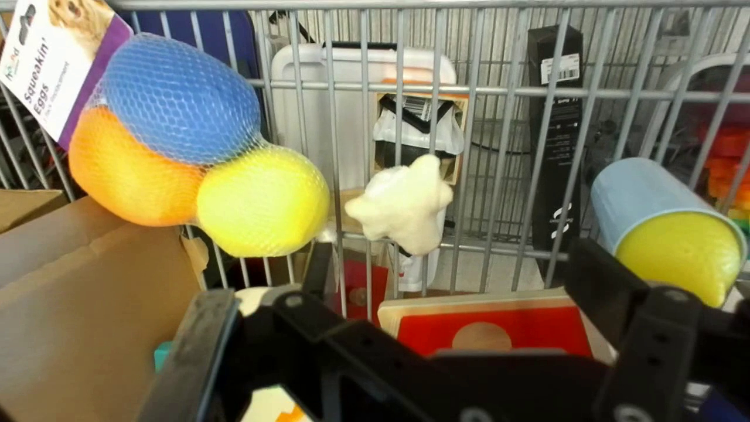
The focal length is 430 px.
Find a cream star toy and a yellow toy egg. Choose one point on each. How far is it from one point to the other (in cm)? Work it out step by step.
Cream star toy: pixel (402, 201), depth ≈ 24.2 cm
Yellow toy egg: pixel (264, 198), depth ≈ 23.9 cm
Difference in the image plane ≈ 7.7 cm
Depth difference = 24.2 - 23.9 = 0.3 cm
Total distance = √(difference in the image plane² + depth difference²) = √(7.7² + 0.3²) = 7.7 cm
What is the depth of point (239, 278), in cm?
35.6
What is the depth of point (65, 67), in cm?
26.0
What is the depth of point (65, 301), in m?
0.272
